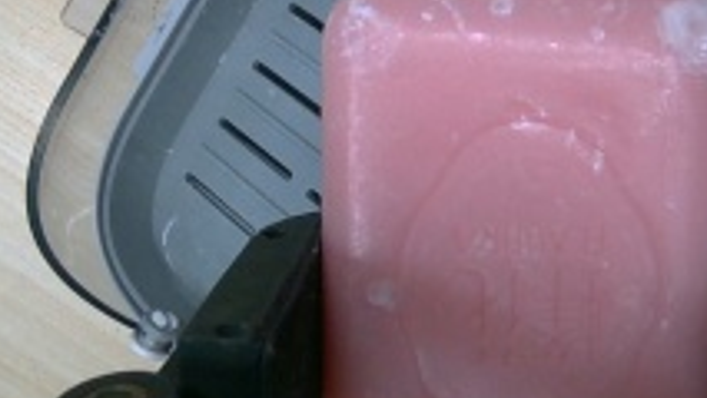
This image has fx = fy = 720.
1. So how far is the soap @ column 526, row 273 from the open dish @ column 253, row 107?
11.7 cm
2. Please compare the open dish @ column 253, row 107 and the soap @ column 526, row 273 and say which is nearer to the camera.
the soap
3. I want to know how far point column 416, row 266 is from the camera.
8.4 cm
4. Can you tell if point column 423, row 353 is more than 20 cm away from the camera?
nope
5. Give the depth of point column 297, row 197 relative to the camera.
17.9 cm
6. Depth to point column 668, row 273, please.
7.9 cm
